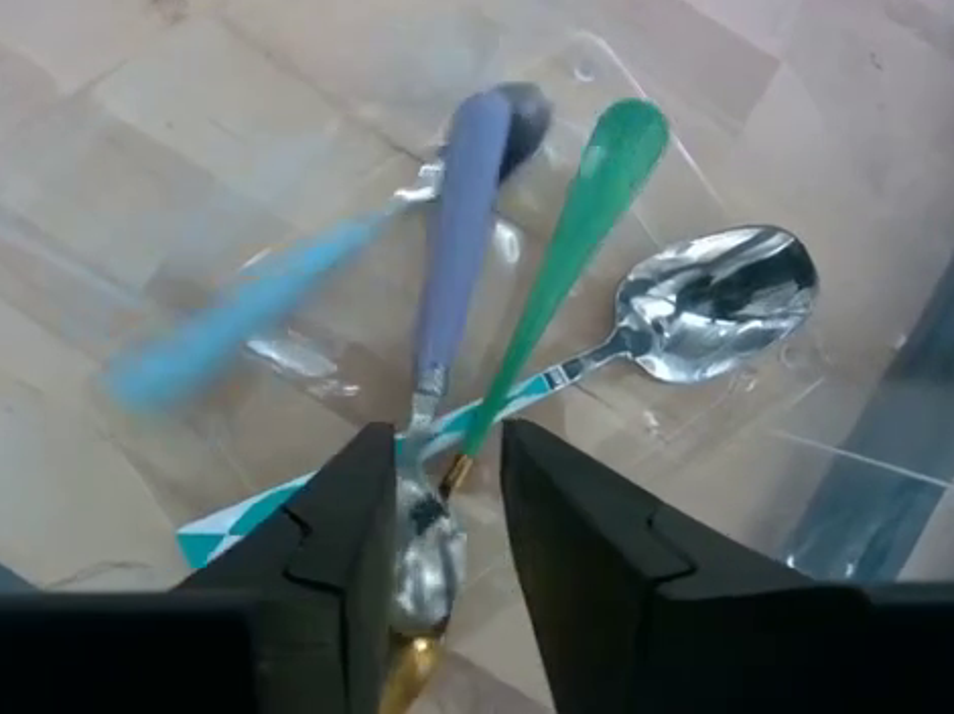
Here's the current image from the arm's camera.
- how much to nudge the hand left or right for the green-handled spoon located at x=577, y=226
Report lengths in centimeters.
= right 4.9
- Quick one: fingertip distance to the blurred blue utensil? Report lengths in centimeters. Number only.
= 13.3
- Measured only along the gripper's pointing direction, how far away from the fingertips is the purple-handled spoon located at x=461, y=226? Report lengths in centimeters. Number only.
= 12.0
- Say how far the tool tip is from the metal spoon located at x=717, y=299. Report lengths in centimeters. Number only.
= 14.5
- tell me up or down in the wrist image to point at the green-handled spoon located at x=577, y=226
= up
